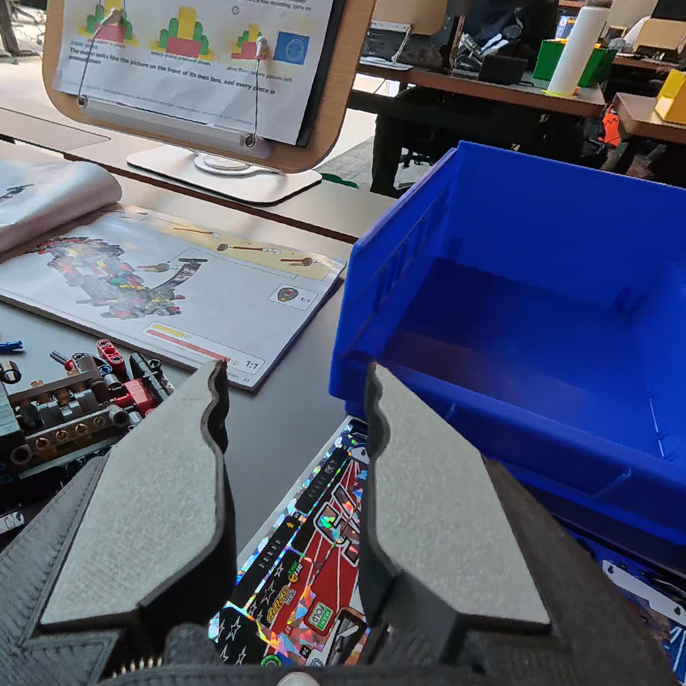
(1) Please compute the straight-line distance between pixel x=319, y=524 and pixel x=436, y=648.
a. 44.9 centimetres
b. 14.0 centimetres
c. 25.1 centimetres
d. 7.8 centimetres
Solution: b
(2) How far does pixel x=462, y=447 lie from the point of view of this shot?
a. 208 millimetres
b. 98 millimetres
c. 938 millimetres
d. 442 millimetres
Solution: b
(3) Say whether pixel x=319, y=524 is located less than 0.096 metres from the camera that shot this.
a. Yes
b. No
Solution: b
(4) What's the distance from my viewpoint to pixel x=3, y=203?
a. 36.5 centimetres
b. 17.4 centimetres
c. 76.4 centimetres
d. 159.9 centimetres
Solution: a
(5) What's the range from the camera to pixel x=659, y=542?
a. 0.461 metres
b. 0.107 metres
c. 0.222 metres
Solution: c
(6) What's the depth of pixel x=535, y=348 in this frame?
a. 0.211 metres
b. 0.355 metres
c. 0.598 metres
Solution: b
